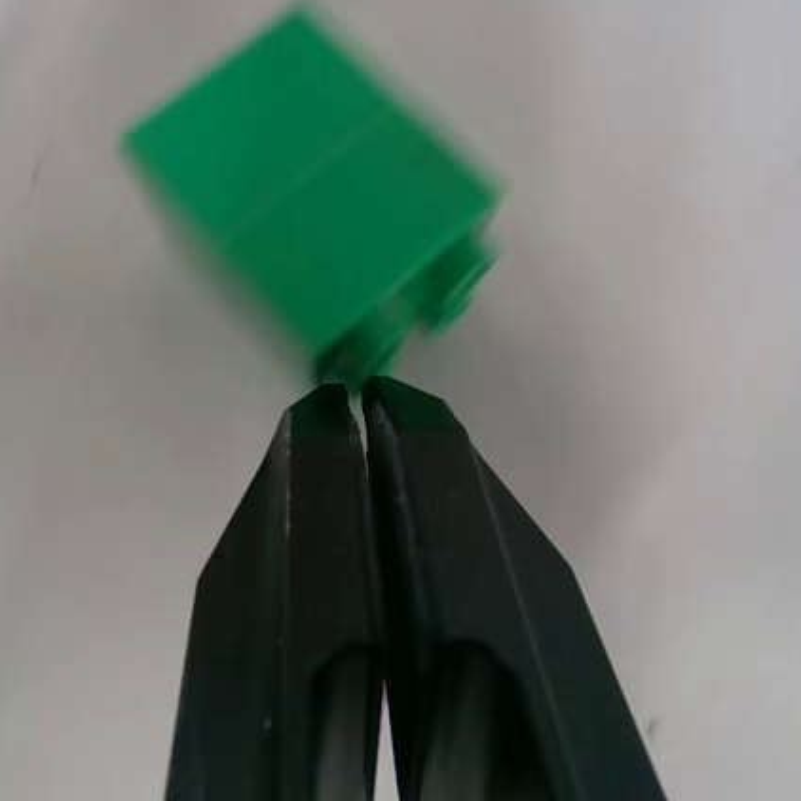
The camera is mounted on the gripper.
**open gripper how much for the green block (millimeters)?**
31

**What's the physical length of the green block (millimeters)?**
48

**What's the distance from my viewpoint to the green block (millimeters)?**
93

